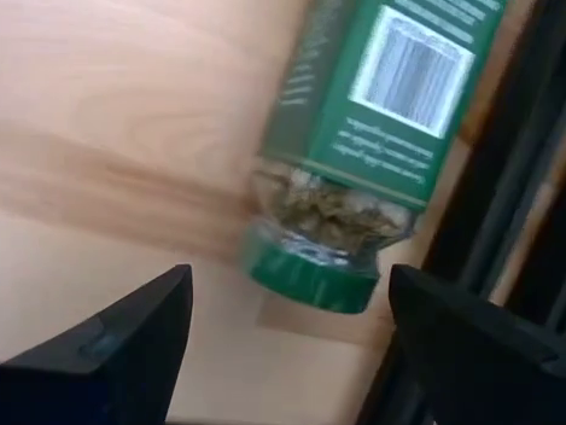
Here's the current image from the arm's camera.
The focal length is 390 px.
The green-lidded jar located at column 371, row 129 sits 9.7 centimetres from the camera.
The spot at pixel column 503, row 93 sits 15.1 centimetres from the camera.
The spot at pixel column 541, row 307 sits 16.5 centimetres from the camera.
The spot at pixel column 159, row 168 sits 12.6 centimetres from the camera.
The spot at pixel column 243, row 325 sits 14.9 centimetres from the camera.
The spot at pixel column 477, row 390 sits 7.8 centimetres from the camera.
